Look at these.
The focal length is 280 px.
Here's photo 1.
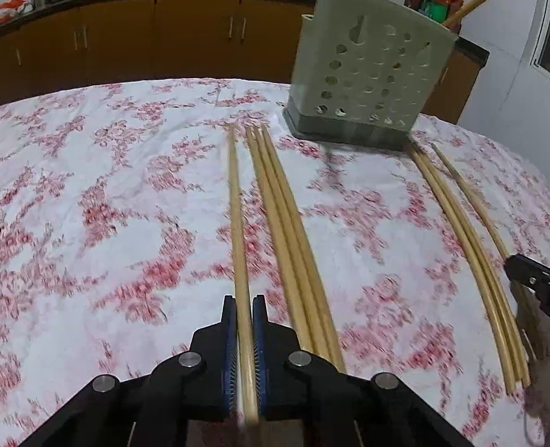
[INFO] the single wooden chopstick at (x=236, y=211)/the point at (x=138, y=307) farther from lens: The single wooden chopstick at (x=236, y=211)
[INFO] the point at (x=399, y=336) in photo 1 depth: 13.6 centimetres
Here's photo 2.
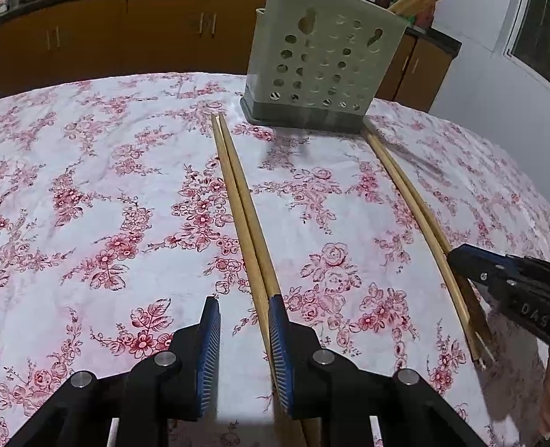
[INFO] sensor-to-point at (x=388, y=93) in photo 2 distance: 155.3 centimetres
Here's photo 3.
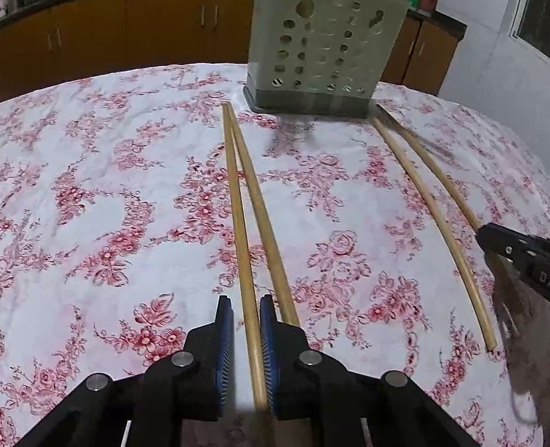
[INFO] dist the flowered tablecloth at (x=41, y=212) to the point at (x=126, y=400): 15.2 centimetres
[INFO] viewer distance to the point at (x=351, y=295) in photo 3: 14.6 centimetres
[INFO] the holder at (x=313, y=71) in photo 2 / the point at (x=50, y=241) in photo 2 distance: 24.7 centimetres
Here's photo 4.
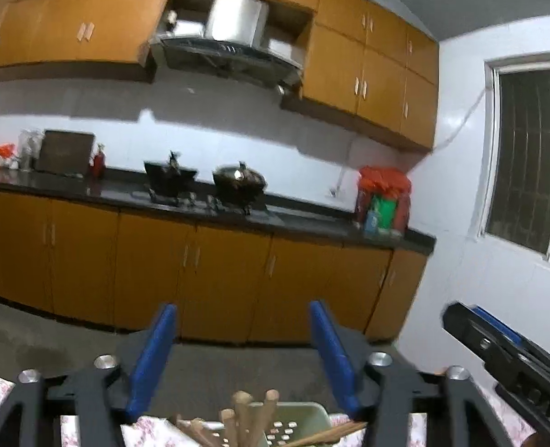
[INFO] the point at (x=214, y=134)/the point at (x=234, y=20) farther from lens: The point at (x=214, y=134)
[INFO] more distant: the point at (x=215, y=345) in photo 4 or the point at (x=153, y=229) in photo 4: The point at (x=215, y=345) in photo 4
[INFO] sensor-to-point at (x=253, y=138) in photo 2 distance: 24.2 centimetres
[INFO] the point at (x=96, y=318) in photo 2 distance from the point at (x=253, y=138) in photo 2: 19.2 centimetres
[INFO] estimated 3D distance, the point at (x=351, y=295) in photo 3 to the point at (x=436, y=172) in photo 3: 18.3 centimetres
